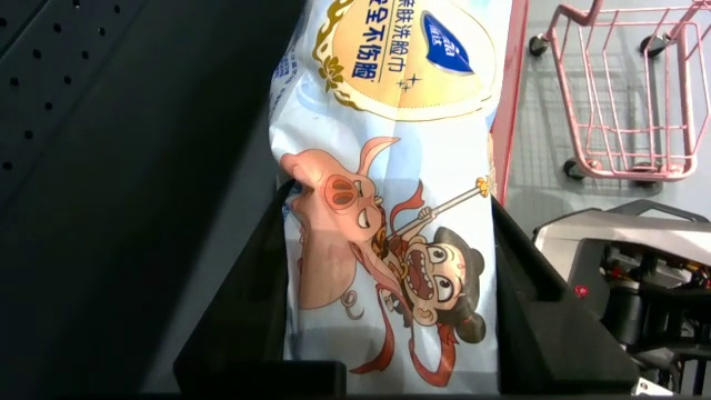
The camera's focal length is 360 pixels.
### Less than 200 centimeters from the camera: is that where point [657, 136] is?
Yes.

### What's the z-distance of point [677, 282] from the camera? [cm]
About 75.7 centimeters.

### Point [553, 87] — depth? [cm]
122.6 centimeters from the camera.

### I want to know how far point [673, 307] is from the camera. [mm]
It's 738 millimeters away.

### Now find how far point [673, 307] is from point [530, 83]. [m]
Straight line: 0.785 meters.

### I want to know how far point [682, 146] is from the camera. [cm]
It's 107.2 centimeters away.

